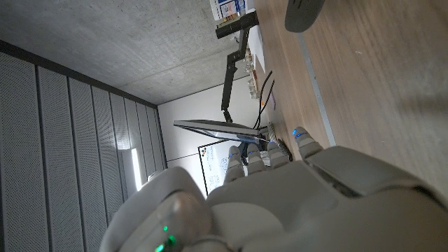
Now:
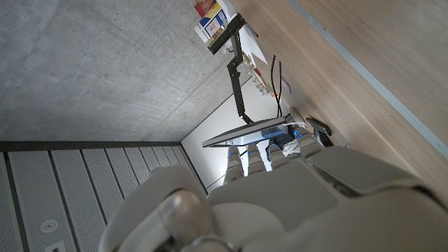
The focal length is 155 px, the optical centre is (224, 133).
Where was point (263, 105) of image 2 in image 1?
[248, 107]
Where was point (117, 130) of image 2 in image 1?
[89, 64]
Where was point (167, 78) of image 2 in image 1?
[164, 35]
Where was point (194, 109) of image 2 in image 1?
[183, 80]
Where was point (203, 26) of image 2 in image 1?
[219, 2]
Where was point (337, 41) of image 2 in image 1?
[320, 94]
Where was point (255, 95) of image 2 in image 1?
[245, 95]
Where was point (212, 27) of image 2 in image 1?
[227, 9]
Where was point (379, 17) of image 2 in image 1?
[354, 96]
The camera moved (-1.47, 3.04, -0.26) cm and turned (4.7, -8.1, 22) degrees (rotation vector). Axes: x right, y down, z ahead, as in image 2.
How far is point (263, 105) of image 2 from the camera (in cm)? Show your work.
Same point in image 1: (248, 107)
Lens distortion: small
With the camera's turn undone = (248, 107) rotated by (-4.7, 8.1, -22) degrees = (261, 108)
Shift in y = 108 - 105 = 3 px, too small to triangulate
Depth ≈ 224.4 cm
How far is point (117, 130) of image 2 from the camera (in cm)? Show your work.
Same point in image 1: (89, 64)
Lens distortion: small, but non-square pixels can throw off triangulation
Depth ≈ 150.4 cm
